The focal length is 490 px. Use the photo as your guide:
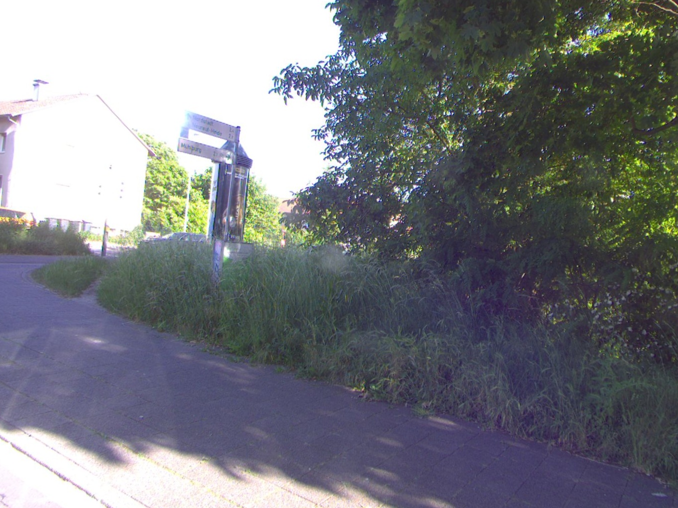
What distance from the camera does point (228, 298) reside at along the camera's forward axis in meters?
6.93

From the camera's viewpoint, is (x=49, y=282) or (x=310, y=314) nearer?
(x=310, y=314)

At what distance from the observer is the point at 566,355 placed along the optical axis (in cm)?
537

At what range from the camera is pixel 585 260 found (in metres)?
6.89

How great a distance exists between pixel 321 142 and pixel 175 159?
70.0 metres

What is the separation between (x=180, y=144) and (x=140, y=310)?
2.49 metres

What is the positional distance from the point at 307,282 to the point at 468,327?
94.6 inches

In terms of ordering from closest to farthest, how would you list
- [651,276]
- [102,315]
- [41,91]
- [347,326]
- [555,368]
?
1. [555,368]
2. [347,326]
3. [651,276]
4. [102,315]
5. [41,91]

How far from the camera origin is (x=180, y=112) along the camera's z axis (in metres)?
7.19

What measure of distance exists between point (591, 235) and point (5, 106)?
46111 millimetres

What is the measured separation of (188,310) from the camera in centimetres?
723

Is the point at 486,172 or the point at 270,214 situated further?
the point at 270,214

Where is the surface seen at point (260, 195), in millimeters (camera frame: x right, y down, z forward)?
(-7070, -5137, 46210)

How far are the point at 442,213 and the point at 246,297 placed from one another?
364 centimetres

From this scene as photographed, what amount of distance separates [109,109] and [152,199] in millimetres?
26593

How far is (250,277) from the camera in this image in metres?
6.97

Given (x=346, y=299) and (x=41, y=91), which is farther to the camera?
(x=41, y=91)

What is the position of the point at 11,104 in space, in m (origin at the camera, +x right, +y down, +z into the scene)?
(-25.87, -11.43, 42.58)

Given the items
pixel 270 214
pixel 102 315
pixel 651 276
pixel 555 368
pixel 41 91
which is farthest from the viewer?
pixel 270 214

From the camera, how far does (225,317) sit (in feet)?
22.4

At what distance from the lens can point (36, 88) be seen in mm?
40406

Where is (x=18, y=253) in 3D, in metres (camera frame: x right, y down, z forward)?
(-8.54, 0.01, 14.25)

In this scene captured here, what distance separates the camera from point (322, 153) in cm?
1063
